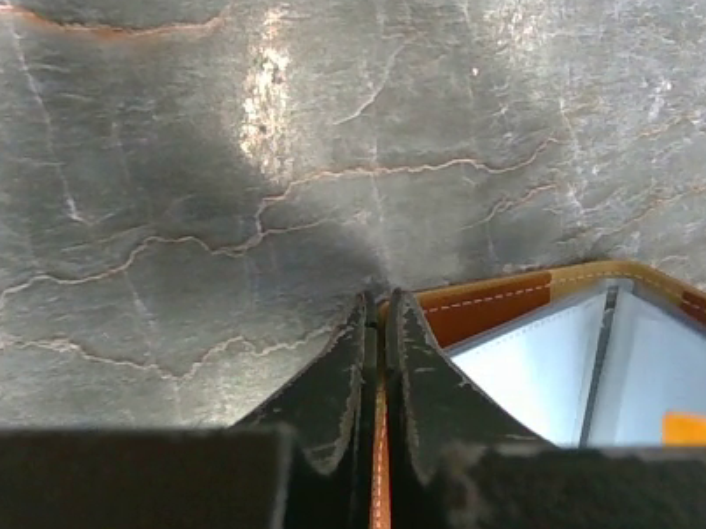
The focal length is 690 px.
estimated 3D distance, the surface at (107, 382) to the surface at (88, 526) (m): 0.11
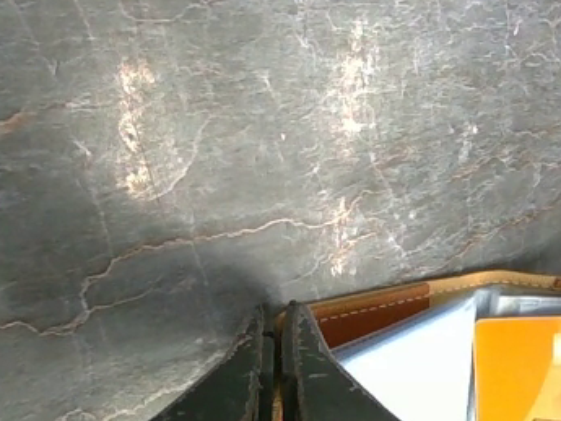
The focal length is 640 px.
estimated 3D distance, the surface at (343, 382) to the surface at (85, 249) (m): 0.06
